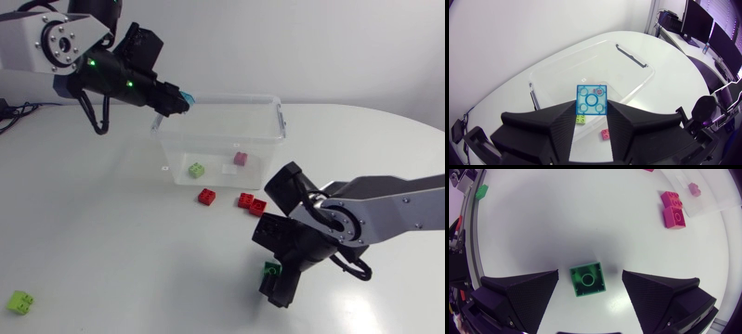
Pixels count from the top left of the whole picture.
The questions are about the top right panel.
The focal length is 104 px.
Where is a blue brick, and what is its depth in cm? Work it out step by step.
Position in the image: (592, 99)
Edges: (591, 84), (591, 115)
Span in pixels = 115 - 84 = 31 px
True span ≈ 3.1 cm
Depth = focal length * true span / span in pixels = 104 * 3.1 / 31 = 10.4 cm
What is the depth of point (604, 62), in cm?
36.4
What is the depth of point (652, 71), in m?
0.233
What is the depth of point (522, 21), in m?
0.347
